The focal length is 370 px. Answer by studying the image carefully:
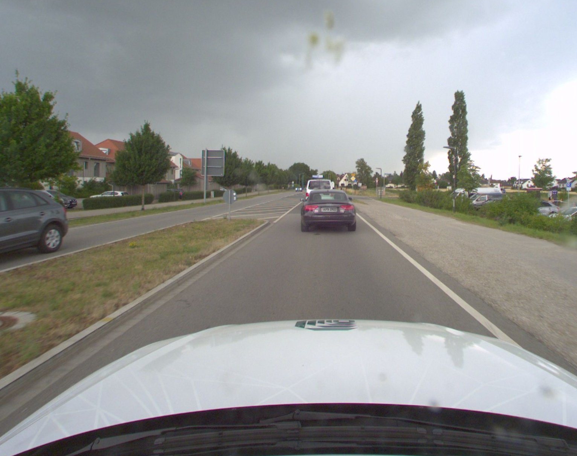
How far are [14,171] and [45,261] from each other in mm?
12359

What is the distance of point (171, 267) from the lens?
6.74 metres

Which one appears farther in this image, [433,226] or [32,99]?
[32,99]

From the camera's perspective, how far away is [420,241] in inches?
393

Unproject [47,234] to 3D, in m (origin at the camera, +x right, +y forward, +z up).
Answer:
(-5.55, 9.12, -0.10)

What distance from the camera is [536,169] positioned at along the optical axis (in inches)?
2165

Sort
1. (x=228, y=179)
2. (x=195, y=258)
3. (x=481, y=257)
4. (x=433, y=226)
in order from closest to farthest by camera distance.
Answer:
(x=195, y=258) → (x=481, y=257) → (x=433, y=226) → (x=228, y=179)

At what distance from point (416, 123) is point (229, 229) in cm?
5129

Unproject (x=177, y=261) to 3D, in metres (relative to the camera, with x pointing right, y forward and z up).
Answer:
(-2.08, 7.34, -0.60)

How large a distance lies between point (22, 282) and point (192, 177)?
60.9 metres

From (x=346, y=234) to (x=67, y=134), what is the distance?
15.4m

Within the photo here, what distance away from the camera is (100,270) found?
6.83 meters

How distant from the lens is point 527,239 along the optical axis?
36.0ft

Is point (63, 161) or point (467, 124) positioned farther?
point (467, 124)

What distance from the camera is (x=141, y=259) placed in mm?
7719

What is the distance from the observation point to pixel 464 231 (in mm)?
12748

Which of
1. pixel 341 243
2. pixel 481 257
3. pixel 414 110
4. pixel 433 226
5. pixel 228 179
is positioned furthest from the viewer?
pixel 414 110

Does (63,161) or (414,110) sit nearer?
(63,161)

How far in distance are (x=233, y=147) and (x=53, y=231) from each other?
4462 cm

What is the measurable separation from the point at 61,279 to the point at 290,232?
6.63 metres

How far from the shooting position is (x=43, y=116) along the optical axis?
58.9ft

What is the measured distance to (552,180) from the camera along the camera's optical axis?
54.3 meters

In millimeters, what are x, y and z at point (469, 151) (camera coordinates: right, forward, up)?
(28699, 54341, 11726)
